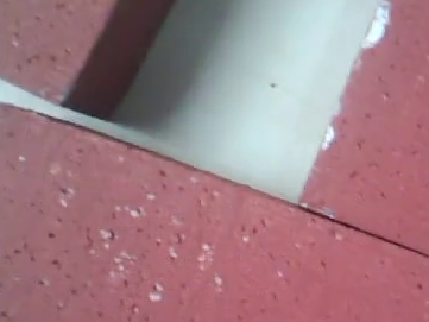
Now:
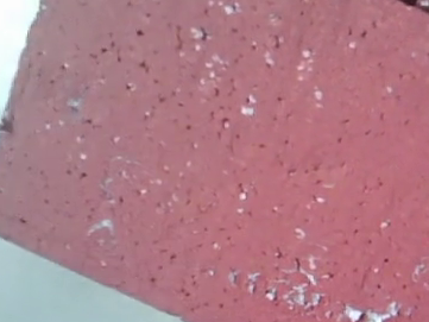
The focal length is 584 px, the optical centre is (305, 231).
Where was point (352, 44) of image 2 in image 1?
[245, 238]
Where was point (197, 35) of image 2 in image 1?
[106, 235]
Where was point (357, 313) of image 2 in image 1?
out of view
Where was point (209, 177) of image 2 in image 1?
out of view
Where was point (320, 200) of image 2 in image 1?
out of view
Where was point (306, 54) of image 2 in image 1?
[205, 247]
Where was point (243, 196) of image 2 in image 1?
out of view
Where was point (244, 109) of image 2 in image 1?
[151, 296]
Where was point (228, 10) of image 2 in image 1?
[134, 213]
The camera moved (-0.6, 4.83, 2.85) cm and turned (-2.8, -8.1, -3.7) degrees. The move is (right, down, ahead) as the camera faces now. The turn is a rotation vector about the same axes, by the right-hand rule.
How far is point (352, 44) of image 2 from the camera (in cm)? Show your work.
Same point in image 1: (245, 238)
Lens distortion: small
Corrected for the turn = (245, 238) rotated by (2.8, 8.1, 3.7) degrees = (328, 208)
Disparity in y = 208 - 44 = 164 px
Pixels from centre = 208 - 231 = -23 px
Depth = (focal length * move down - pixels from centre * move ahead) / disparity = (584 * 4.83 - (-23) * 2.85) / 164 = (2820.72 - (-65.55)) / 164 = 2886.27 / 164 = 17.6 cm
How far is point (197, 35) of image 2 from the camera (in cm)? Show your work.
Same point in image 1: (106, 235)
Lens distortion: small
Corrected for the turn = (106, 235) rotated by (2.8, 8.1, 3.7) degrees = (195, 197)
Disparity in y = 197 - 35 = 162 px
Pixels from centre = 197 - 231 = -34 px
Depth = (focal length * move down - pixels from centre * move ahead) / disparity = (584 * 4.83 - (-34) * 2.85) / 162 = (2820.72 - (-96.9)) / 162 = 2917.62 / 162 = 18.0 cm
